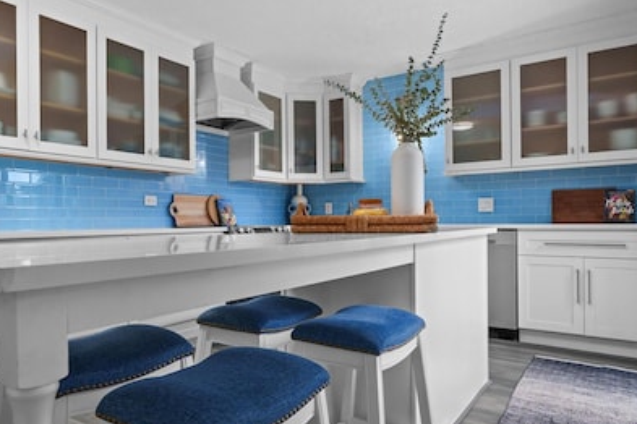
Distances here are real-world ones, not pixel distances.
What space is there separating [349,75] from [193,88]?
5.68ft

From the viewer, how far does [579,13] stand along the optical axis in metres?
3.79

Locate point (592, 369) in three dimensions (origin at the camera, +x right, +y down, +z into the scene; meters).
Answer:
(1.72, 1.01, 3.36)

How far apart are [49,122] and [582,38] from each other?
3833 millimetres

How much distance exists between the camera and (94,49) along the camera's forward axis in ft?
10.2

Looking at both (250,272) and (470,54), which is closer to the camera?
(250,272)

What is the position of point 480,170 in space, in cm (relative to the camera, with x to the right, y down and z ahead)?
(133, -34, 435)

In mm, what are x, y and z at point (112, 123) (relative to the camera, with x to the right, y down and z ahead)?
(-1384, -592, 3195)

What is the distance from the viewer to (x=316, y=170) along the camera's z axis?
5050 mm

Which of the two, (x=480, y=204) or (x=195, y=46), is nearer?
(x=195, y=46)

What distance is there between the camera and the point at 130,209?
3.67 m

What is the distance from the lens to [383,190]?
5.22m

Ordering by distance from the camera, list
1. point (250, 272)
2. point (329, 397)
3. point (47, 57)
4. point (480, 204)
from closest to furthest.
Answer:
point (250, 272) < point (329, 397) < point (47, 57) < point (480, 204)

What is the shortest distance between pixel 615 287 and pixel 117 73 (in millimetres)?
3711

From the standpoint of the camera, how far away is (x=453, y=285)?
2.32 m

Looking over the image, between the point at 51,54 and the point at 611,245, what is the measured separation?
390cm

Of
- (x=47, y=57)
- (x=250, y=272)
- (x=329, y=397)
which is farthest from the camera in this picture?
(x=47, y=57)

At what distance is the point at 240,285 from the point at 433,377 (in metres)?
1.35

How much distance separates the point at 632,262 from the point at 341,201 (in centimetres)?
266

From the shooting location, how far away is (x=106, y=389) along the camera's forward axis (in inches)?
42.3

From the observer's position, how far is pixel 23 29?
8.87ft

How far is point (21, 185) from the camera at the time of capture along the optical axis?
2.99 metres

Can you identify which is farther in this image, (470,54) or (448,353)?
(470,54)
